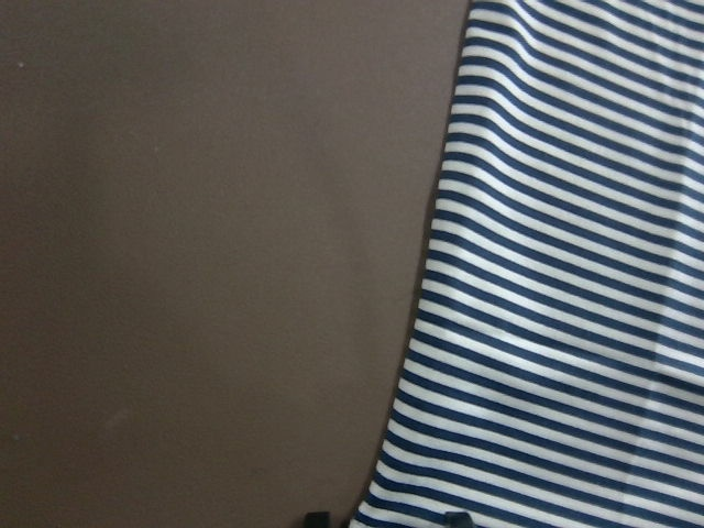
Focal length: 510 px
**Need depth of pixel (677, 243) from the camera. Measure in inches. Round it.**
7 inches

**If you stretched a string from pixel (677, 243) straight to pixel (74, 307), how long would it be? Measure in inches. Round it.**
8 inches

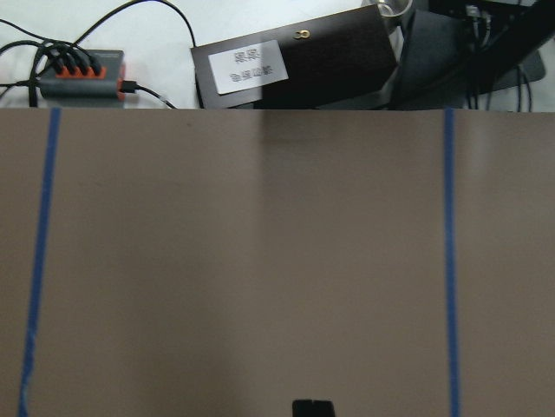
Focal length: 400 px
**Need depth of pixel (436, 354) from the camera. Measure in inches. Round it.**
15 inches

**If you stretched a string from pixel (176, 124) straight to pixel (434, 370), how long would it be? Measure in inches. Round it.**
14 inches

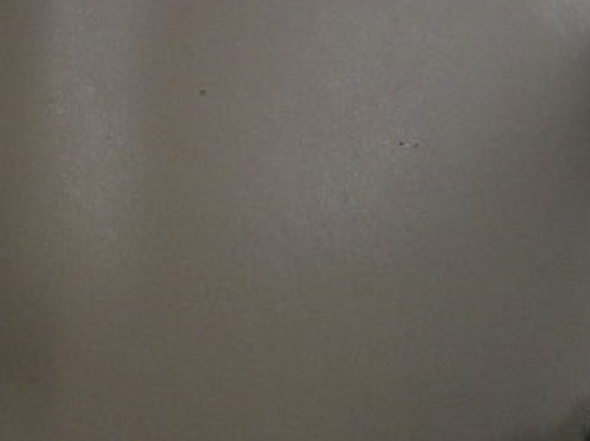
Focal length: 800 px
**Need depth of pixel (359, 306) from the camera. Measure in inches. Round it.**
13 inches

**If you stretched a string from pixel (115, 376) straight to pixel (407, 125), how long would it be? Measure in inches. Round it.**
7 inches

